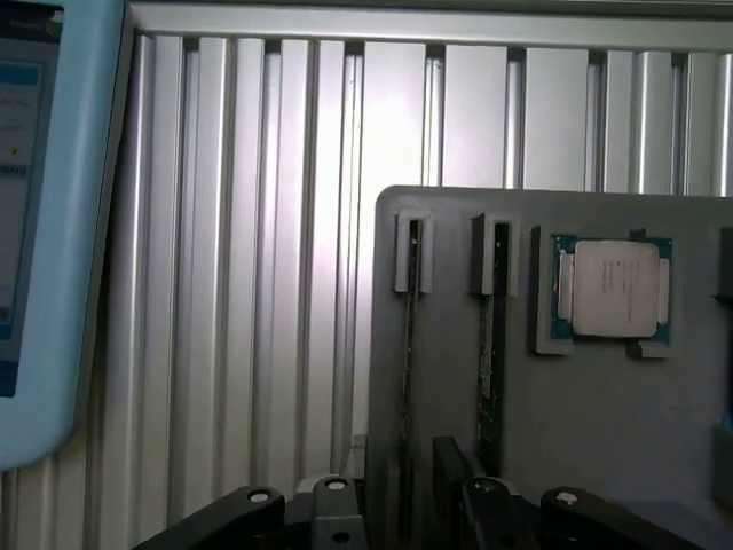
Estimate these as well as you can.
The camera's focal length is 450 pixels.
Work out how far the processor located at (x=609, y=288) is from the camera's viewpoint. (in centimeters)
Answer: It's roughly 19.6 cm from the lens.
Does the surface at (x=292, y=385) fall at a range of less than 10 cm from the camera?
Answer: No
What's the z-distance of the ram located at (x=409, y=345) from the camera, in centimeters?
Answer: About 20.9 cm.
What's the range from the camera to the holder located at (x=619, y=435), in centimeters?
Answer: Its depth is about 20.9 cm.
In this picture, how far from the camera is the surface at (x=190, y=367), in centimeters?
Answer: Roughly 21.8 cm.
